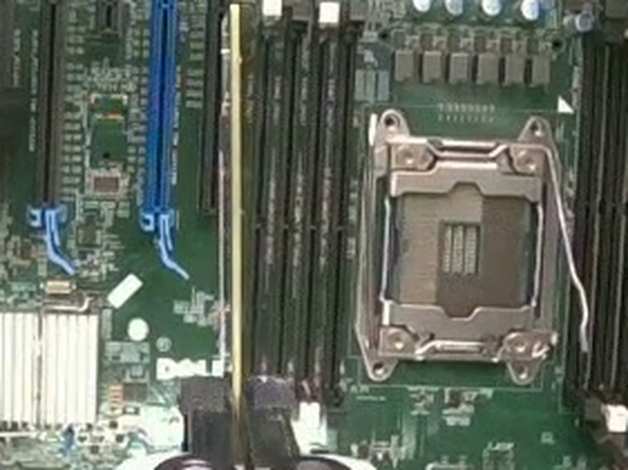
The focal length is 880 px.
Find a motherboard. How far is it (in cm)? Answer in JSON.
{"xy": [262, 115], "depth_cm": 33.1}
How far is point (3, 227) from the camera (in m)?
0.332
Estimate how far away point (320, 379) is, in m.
0.333
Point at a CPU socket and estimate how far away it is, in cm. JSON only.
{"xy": [459, 215], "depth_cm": 33.3}
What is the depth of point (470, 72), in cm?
33.2
